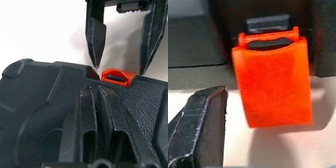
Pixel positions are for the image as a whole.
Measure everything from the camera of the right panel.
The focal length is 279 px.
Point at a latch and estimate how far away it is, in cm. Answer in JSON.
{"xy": [273, 83], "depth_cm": 10.1}
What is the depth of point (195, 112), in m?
0.081
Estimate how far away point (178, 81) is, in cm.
12.1
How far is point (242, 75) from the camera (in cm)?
9.9
